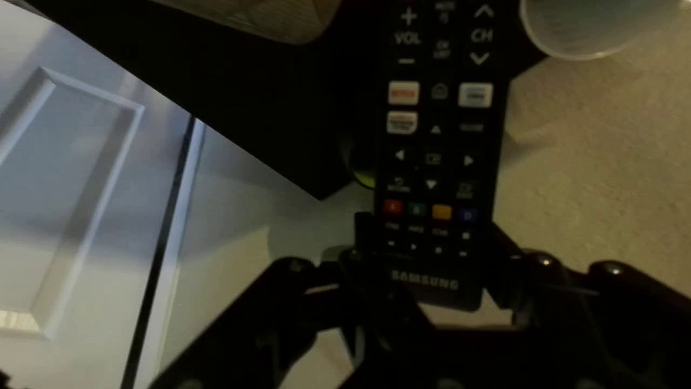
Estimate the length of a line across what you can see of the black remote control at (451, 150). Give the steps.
Actual span ≈ 4.2 cm
Edges: (378, 143), (499, 156)
Span in the image = √((499 - 378)² + (156 - 143)²) = 122 px
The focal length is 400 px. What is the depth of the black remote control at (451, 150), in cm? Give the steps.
Depth = focal length · actual span / span in the image = 400 · 4.2 / 122 = 13.8 cm
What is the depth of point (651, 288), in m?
0.110
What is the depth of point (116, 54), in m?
0.346
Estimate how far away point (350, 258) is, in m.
0.124
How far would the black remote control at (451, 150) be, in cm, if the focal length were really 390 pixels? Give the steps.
Depth = focal length · actual span / span in the image = 390 · 4.2 / 122 = 13.4 cm
